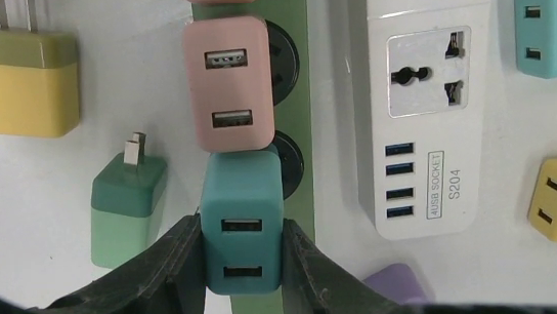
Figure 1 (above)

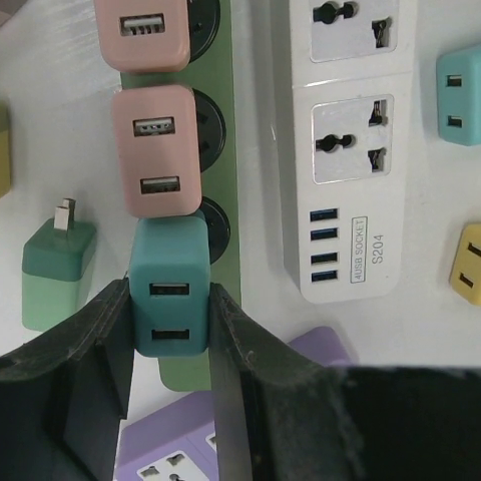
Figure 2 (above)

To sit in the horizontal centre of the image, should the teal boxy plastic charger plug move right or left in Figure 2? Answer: left
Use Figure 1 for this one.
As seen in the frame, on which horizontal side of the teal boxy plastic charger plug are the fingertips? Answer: left
